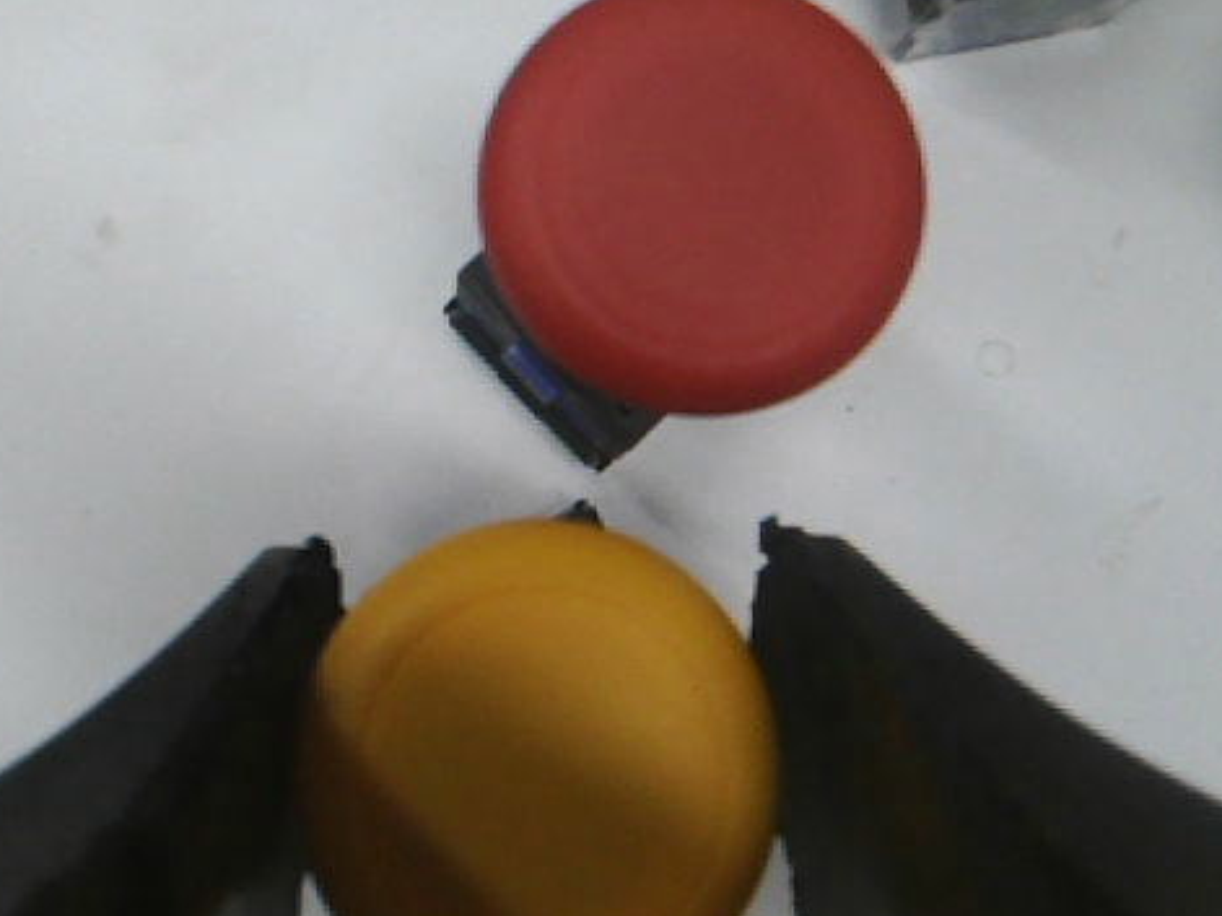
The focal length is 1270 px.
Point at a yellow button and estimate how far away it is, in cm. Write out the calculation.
Position in the image: (538, 777)
Endpoints: (306, 817), (766, 700)
Size in pixels = sqrt((766 - 306)^2 + (817 - 700)^2) = 475 px
True size ≈ 3.9 cm
Distance = focal length * true size / size in pixels = 1270 * 3.9 / 475 = 10.4 cm
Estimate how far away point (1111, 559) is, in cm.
18.4
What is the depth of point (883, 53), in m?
0.20
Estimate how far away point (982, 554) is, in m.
0.18
